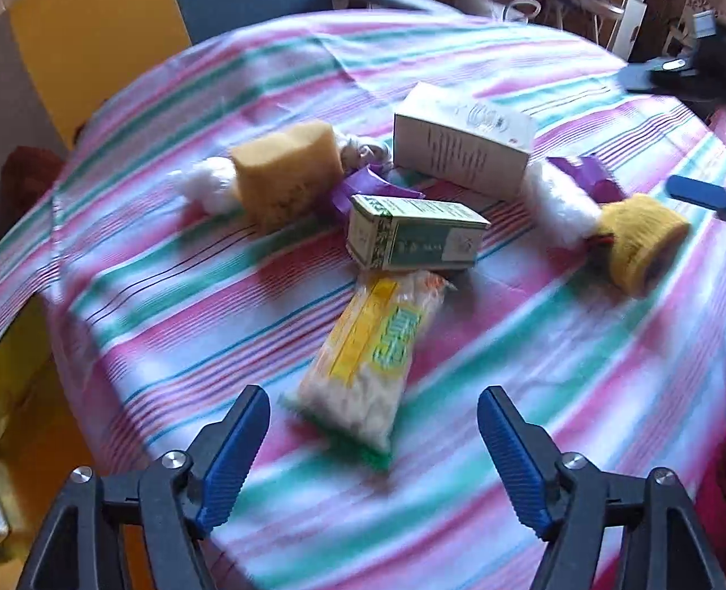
### Need depth of the spot at pixel (459, 167) from the camera.
9.0 inches

### Estimate depth: the spot at pixel (153, 451).
6.2 inches

### How far is the spot at pixel (353, 555) located from the spot at pixel (459, 167)?
9.8 inches

### How far apart, point to point, are the spot at pixel (539, 320) and the spot at pixel (557, 141)?
7.8 inches

